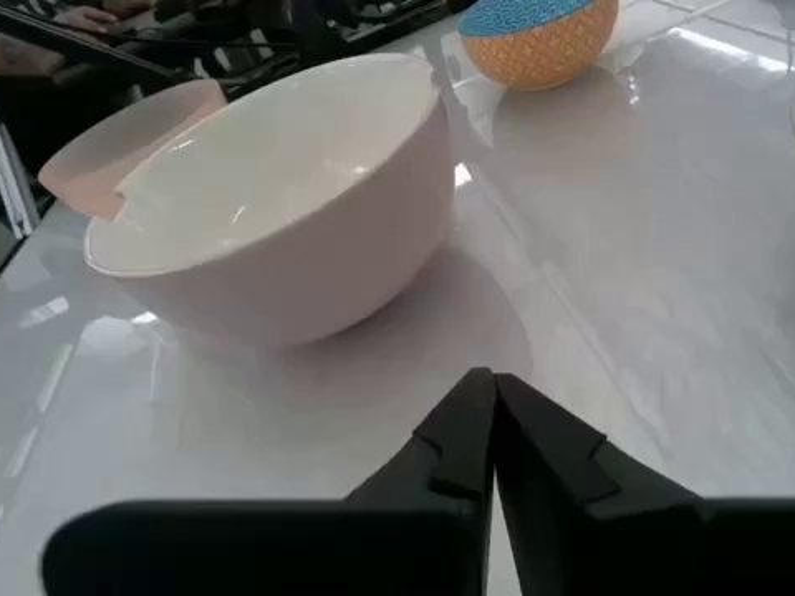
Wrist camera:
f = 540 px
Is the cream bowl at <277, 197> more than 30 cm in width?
no
